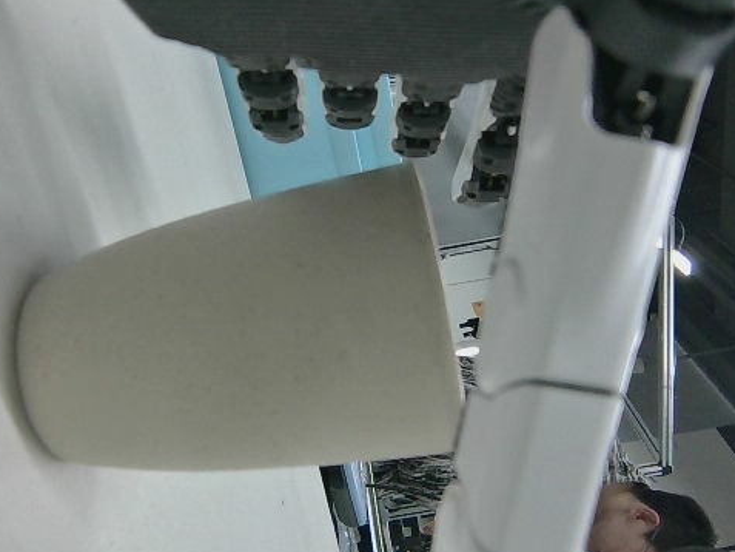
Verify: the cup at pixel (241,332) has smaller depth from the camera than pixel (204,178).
yes
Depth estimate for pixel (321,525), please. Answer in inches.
24.1 inches
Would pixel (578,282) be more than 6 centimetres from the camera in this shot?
yes
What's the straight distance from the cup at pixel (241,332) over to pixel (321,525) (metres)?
0.494 metres
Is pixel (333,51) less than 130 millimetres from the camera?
yes
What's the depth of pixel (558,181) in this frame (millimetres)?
82 millimetres
